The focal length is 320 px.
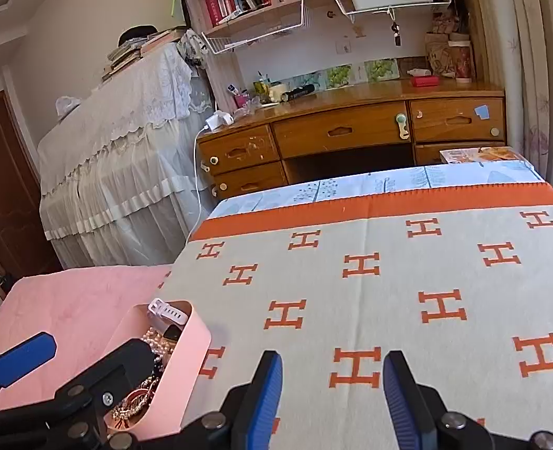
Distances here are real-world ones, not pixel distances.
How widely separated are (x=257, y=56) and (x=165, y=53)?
0.49 m

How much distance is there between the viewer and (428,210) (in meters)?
0.44

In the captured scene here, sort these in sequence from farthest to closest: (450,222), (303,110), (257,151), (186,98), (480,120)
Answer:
(186,98) → (257,151) → (303,110) → (480,120) → (450,222)

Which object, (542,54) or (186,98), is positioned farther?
(186,98)

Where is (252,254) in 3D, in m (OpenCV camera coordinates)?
(-0.038, 0.045, 0.494)

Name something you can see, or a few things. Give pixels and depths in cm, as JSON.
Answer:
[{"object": "tray", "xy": [189, 364], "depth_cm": 31.5}]

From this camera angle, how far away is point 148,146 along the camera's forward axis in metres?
1.34

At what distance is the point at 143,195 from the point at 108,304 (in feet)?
2.45

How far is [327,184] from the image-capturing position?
0.64 metres

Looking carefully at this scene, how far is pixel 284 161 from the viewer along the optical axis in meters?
1.25

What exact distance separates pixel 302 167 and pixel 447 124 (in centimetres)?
57.8

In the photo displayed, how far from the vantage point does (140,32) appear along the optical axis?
140.7 cm

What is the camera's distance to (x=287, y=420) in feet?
0.79

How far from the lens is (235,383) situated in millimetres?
296

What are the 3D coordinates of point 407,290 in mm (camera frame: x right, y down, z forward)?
(143, 70, 324)

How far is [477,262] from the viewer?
31.8 cm

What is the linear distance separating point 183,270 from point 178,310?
18.1 centimetres

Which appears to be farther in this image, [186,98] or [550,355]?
[186,98]
